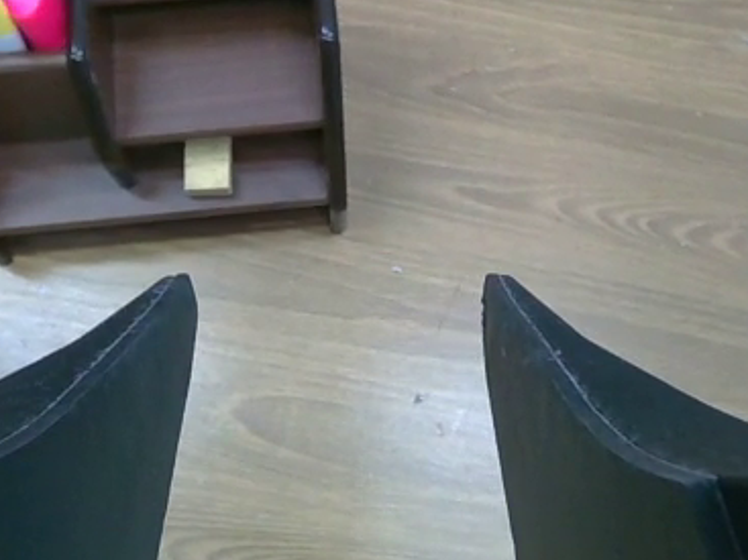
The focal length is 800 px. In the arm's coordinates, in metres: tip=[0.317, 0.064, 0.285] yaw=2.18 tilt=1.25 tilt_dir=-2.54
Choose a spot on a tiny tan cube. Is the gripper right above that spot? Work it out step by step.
Tiny tan cube: at (206, 168)
Spot straight below the gripper: (339, 430)
Gap right in the image ≈ -0.064 m
Gap up in the image ≈ 0.116 m
Image right, in the arm's axes = (cos(yaw), sin(yaw)) = (cos(2.18), sin(2.18)) = (-0.572, 0.820)
Image up, in the arm's axes = (-sin(yaw), cos(yaw)) = (-0.820, -0.572)
Move = gap right * image right + gap up * image up = -0.064 * (-0.572, 0.820) + 0.116 * (-0.820, -0.572) = (-0.059, -0.119) m
Target = tip + move = (0.317, 0.064) + (-0.059, -0.119) = (0.258, -0.055) m
Length of the move = sqrt((-0.059)^2 + (-0.119)^2) = 0.133 m
Lined up (within 0.02 m)? 0.133 >= 0.02, so no
